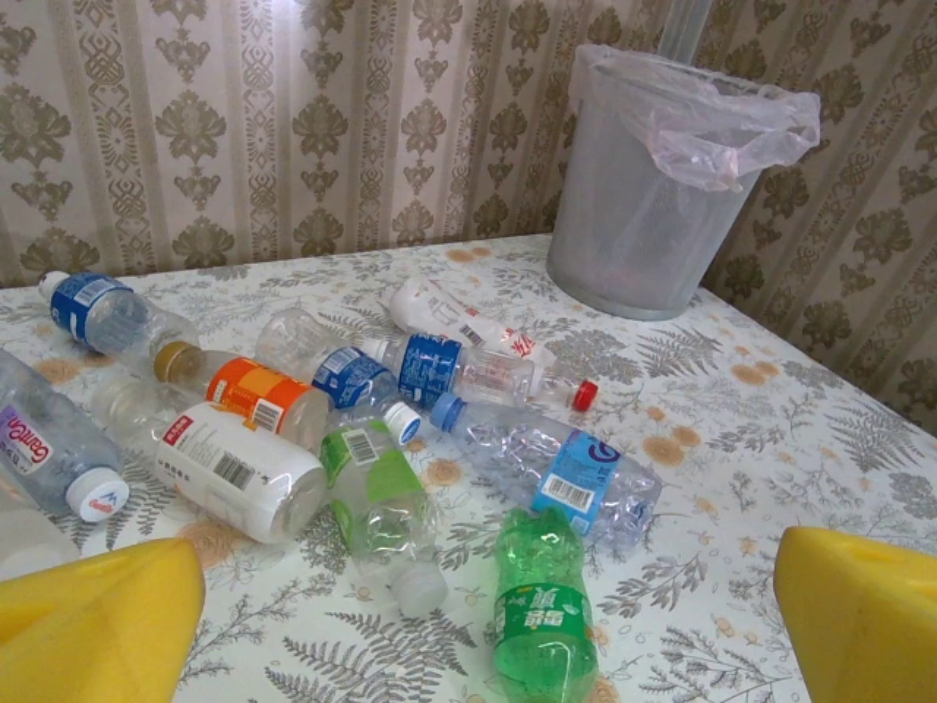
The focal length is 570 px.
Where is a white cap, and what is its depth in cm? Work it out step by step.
Position in the image: (98, 491)
Edges: (79, 477), (114, 512)
Span in pixels = sqrt((114 - 79)^2 + (512 - 477)^2) = 49 px
Physical span ≈ 3.2 cm
Depth = focal length * physical span / span in pixels = 570 * 3.2 / 49 = 37.2 cm
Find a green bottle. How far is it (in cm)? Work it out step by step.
Position in the image: (545, 651)
Edges: (495, 605), (589, 605)
Span in pixels = 589 - 495 = 94 px
Physical span ≈ 5.6 cm
Depth = focal length * physical span / span in pixels = 570 * 5.6 / 94 = 34.0 cm
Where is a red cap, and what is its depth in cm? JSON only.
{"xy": [587, 391], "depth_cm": 56.6}
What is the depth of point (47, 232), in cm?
57.4
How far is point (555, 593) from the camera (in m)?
0.34
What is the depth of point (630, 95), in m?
0.60
